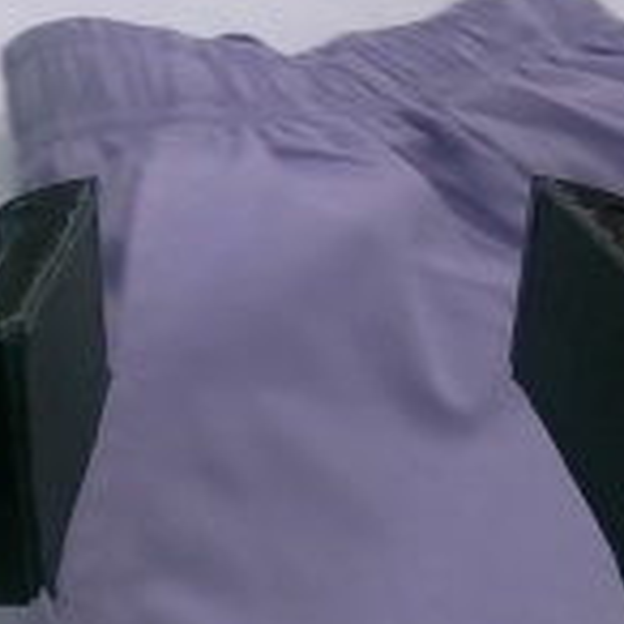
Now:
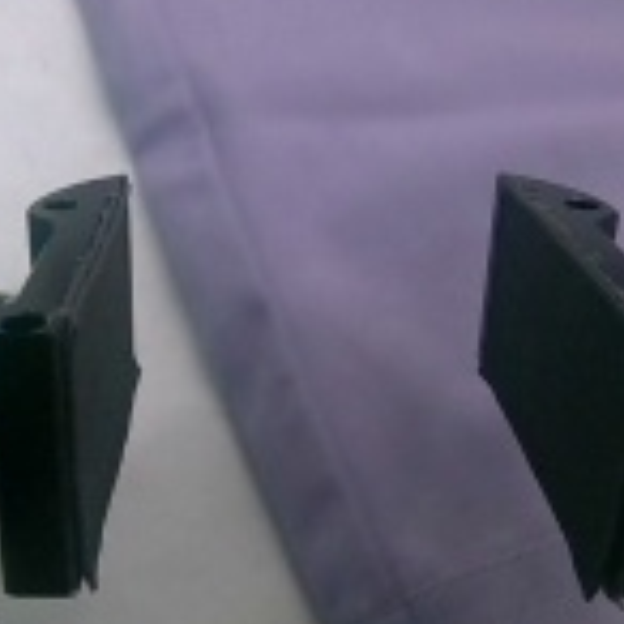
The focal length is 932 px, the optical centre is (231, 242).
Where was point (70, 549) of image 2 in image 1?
on the gripper
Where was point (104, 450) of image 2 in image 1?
on the gripper
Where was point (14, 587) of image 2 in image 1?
on the gripper
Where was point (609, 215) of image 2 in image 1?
on the gripper
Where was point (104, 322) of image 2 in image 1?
on the gripper
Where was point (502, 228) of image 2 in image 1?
on the gripper
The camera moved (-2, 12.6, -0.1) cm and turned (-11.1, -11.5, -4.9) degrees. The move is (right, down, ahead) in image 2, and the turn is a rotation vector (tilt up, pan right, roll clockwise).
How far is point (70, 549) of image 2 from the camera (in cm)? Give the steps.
Same point in image 1: it moves with the camera, so can't triangulate
Depth by eye ≈ 7.8 cm
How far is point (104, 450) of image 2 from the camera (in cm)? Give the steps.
Same point in image 1: it moves with the camera, so can't triangulate
Depth by eye ≈ 8.6 cm
